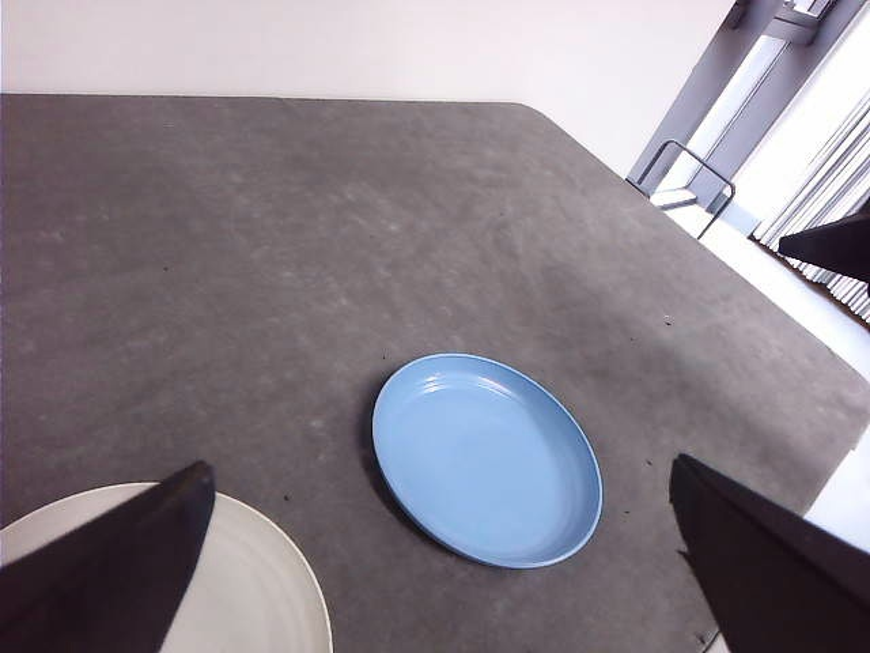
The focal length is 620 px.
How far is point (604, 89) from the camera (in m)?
1.337
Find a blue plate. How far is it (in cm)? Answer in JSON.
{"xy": [488, 456], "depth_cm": 51.0}
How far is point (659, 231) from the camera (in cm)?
99.7
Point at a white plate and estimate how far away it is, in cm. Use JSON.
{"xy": [273, 599], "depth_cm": 37.0}
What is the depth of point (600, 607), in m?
0.459
